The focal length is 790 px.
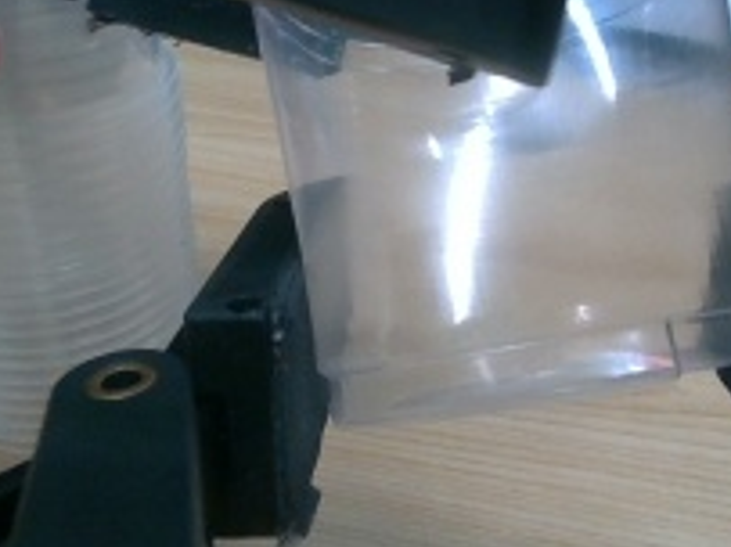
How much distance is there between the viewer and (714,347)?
0.073 meters

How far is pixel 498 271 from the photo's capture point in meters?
0.072

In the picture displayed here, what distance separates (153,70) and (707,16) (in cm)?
14.1

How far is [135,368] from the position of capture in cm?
6.9

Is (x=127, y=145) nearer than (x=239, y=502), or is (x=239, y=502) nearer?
(x=239, y=502)

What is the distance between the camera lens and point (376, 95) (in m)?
0.073

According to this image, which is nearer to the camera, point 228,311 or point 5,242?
point 228,311

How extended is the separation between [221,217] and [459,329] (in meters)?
0.244

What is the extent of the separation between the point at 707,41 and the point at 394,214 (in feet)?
0.113

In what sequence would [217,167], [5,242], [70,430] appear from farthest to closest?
[217,167]
[5,242]
[70,430]

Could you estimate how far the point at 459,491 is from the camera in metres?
0.208

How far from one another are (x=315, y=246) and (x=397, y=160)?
0.039ft

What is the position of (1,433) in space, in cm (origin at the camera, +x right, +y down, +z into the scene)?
(-9.0, 3.9, 21.0)

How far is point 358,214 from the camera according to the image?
7.5 centimetres

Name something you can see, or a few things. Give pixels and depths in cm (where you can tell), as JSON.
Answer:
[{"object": "clear plastic cup", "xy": [538, 210]}, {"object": "counter", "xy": [556, 534], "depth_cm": 19.7}]

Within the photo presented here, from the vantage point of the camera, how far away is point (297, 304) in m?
0.077

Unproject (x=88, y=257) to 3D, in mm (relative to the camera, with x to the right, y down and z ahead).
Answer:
(-62, -4, 186)

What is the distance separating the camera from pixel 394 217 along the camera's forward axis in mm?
74
